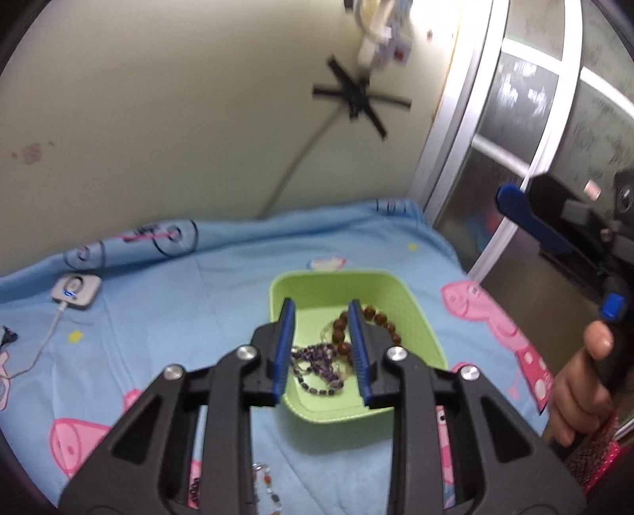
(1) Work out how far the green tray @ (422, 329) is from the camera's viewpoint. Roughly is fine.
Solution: 26 cm
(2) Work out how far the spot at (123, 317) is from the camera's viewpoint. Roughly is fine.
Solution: 23 cm
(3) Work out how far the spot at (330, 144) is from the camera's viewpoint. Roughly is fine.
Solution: 39 cm
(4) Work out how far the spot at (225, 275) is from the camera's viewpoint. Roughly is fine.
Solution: 32 cm
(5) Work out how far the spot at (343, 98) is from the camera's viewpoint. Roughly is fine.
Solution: 33 cm
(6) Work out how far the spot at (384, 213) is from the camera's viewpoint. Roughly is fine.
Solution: 51 cm
